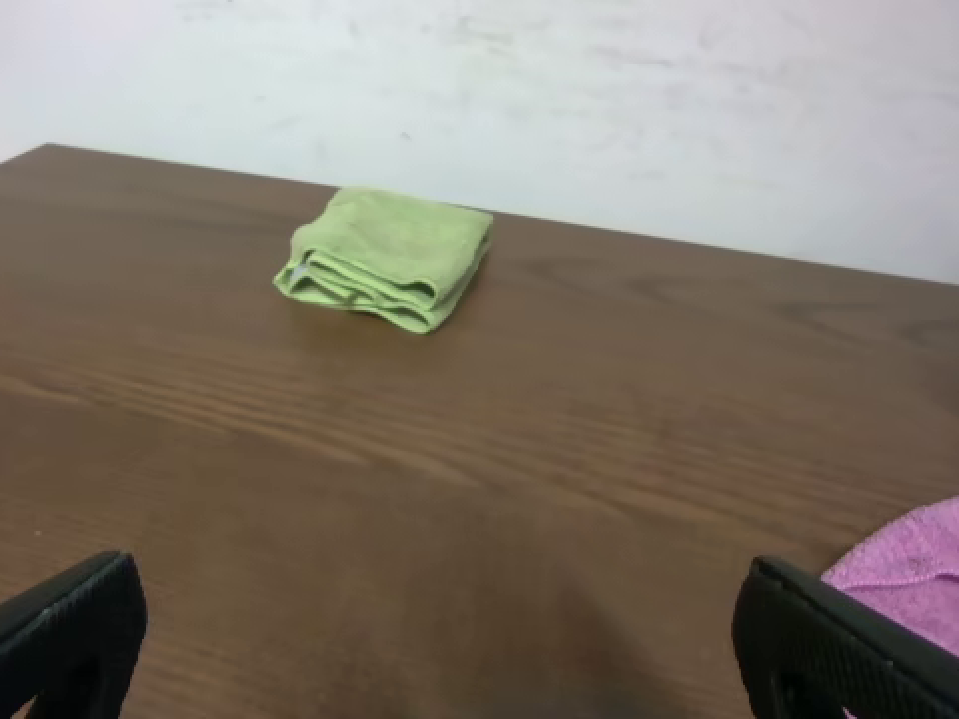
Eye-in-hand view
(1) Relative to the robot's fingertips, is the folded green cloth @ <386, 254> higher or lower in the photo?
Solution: higher
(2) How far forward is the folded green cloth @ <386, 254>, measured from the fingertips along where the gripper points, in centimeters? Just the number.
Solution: 37.4
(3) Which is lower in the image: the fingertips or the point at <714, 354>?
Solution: the fingertips
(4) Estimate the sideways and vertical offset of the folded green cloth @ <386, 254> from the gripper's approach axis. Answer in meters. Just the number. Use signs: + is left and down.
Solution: +0.035, +0.062
